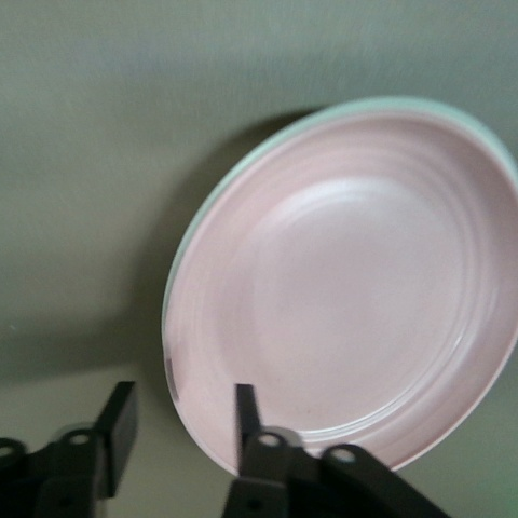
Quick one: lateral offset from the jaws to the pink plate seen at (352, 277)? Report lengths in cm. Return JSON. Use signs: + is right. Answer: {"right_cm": 7.9}
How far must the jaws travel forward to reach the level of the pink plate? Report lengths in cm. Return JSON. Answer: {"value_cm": 4.4}
